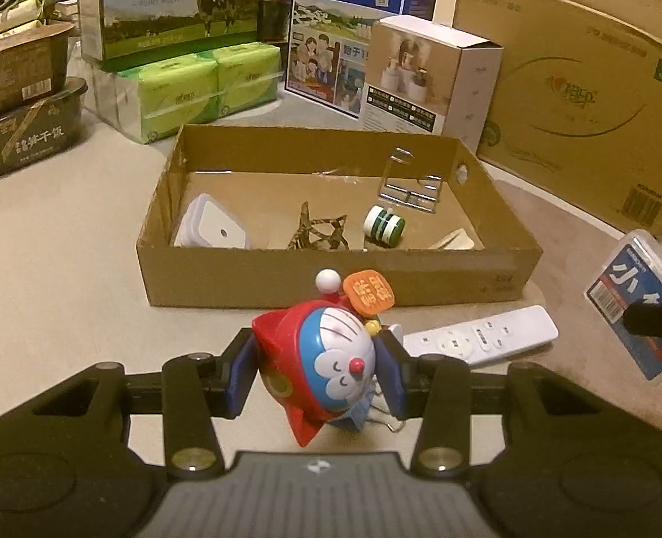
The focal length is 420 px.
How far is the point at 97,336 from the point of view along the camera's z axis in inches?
11.58

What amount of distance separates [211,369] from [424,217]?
0.396m

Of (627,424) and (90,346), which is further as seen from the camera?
(90,346)

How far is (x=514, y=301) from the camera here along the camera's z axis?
384 mm

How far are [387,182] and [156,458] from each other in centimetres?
40.0

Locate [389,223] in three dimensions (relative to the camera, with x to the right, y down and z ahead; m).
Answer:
(0.057, -0.043, 0.402)

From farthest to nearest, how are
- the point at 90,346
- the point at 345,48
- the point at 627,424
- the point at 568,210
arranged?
the point at 345,48 → the point at 568,210 → the point at 90,346 → the point at 627,424

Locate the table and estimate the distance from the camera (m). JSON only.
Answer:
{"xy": [19, 274], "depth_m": 0.321}

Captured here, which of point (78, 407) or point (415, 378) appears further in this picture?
point (415, 378)

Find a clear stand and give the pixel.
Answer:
(411, 189)

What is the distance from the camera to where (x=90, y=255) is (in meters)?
0.355

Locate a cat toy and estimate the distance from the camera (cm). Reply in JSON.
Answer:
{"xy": [329, 358], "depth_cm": 13.2}

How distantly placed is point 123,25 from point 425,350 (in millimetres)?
536

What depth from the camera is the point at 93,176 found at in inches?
17.79

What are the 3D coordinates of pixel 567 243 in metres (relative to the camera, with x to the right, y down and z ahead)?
(0.297, -0.028, 0.469)

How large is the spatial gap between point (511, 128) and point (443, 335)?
1.251 feet

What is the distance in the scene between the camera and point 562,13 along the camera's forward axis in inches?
16.23

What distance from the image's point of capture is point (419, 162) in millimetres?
505

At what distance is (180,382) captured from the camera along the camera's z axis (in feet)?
0.297

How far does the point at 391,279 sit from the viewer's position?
334mm
